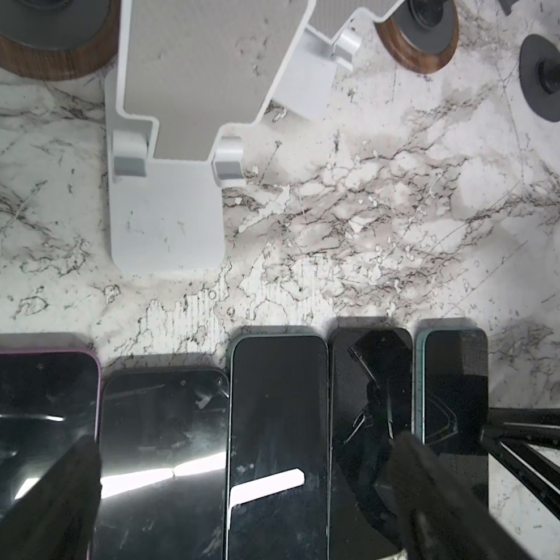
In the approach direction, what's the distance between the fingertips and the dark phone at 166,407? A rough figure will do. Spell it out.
three inches
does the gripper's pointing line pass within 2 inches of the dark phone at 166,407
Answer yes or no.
no
